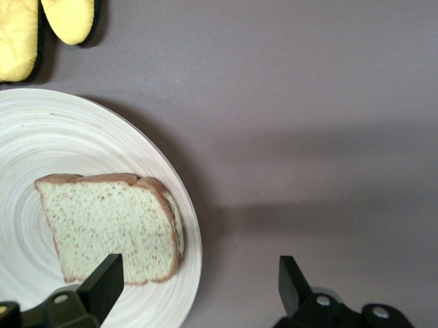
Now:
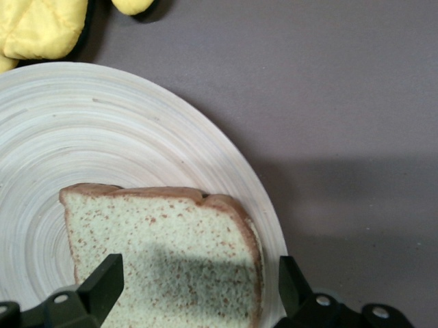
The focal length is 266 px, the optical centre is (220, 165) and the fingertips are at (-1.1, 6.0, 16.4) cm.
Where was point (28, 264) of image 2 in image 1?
[18, 237]
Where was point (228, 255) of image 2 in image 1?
[153, 218]
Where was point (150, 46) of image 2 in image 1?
[91, 66]
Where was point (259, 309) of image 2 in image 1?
[176, 251]
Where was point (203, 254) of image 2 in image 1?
[137, 218]
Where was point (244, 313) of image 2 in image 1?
[168, 255]
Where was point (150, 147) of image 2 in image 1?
[98, 146]
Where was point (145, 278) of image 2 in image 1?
[102, 238]
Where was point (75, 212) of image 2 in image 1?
[48, 196]
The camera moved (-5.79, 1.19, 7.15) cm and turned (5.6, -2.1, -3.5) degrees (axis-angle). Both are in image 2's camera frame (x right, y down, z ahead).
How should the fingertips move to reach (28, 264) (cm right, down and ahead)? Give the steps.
Same point in image 1: (18, 237)
Lens distortion: small
Corrected for the turn = (18, 237) rotated by (-5.6, 2.1, 3.5) degrees = (23, 251)
Disparity in y = 251 - 264 = -13 px
Pixels from centre = 251 - 165 = 86 px
Depth = (focal length * move down - pixels from centre * move ahead) / disparity = (266 * 1.19 - 86 * 7.15) / (-13) = (316.54 - 614.9) / (-13) = -298.36 / (-13) = 23.0 cm
Right of the camera: about -16.9 cm
Down from the camera: about 8.7 cm
Offset = (right, down, depth) - fingertips = (-16.9, 8.7, 23.0) - (-1.1, 6.0, 16.4) = (-15.8, 2.7, 6.6) cm
Between the fingers? no
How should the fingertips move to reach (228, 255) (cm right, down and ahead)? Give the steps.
Same point in image 1: (153, 218)
Lens distortion: small
Corrected for the turn = (153, 218) rotated by (-5.6, 2.1, 3.5) degrees = (158, 241)
Disparity in x = 158 - 228 = -70 px
Pixels from centre = 158 - 220 = -62 px
Depth = (focal length * move right - pixels from centre * move ahead) / disparity = (266 * (-5.79) - (-62) * 7.15) / (-70) = (-1540.14 - (-443.3)) / (-70) = -1096.84 / (-70) = 15.7 cm
Right of the camera = (x - centre x) * depth / focal length = (228 - 220) * 15.7 / 266 = 0.5 cm
Down from the camera = (y - centre y) * depth / focal length = (255 - 165) * 15.7 / 266 = 5.3 cm
Offset = (right, down, depth) - fingertips = (0.5, 5.3, 15.7) - (-1.1, 6.0, 16.4) = (1.6, -0.7, -0.7) cm
Between the fingers? yes
